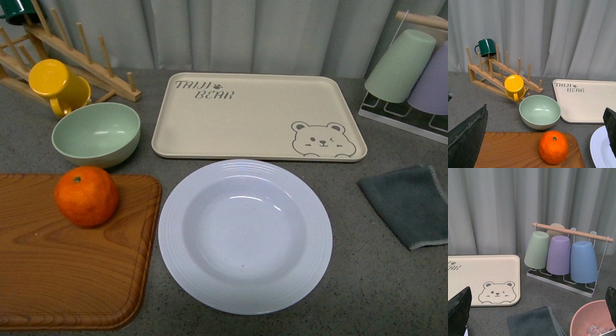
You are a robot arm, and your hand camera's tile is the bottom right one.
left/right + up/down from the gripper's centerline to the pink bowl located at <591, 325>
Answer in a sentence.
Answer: Slide 14.9 cm right and 25.5 cm down.
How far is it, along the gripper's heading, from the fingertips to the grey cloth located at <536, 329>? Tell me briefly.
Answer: 17.4 cm ahead.
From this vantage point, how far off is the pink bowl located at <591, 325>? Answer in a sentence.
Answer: I'd estimate 36.7 cm.
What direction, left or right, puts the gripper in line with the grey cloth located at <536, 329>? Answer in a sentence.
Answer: The answer is right.
